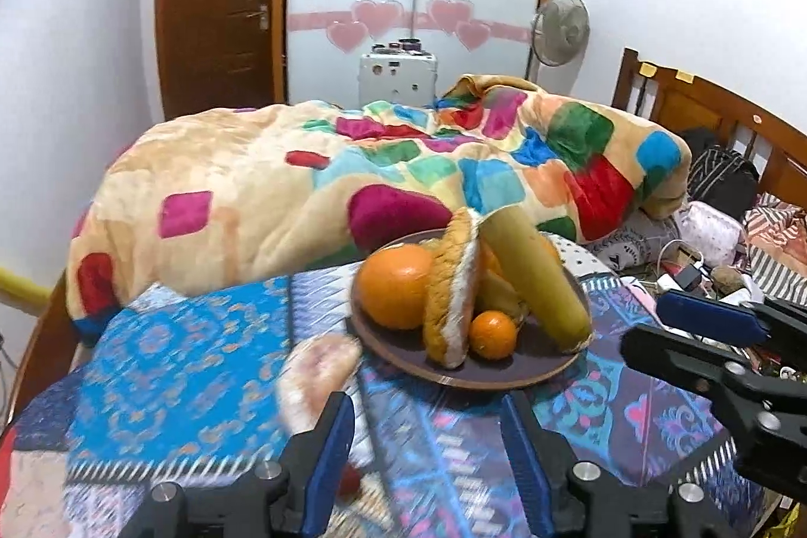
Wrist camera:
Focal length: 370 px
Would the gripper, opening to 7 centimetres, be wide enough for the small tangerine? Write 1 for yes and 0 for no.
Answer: 1
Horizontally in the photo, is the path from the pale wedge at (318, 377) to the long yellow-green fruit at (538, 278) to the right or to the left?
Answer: right
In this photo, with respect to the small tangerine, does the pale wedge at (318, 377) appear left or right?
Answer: left
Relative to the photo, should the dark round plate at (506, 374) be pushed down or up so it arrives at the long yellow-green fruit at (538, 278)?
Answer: up
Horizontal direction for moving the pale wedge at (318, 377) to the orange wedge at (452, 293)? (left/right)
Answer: right
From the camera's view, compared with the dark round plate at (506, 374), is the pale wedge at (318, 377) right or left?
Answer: left
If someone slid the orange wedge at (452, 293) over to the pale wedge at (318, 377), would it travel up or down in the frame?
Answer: down
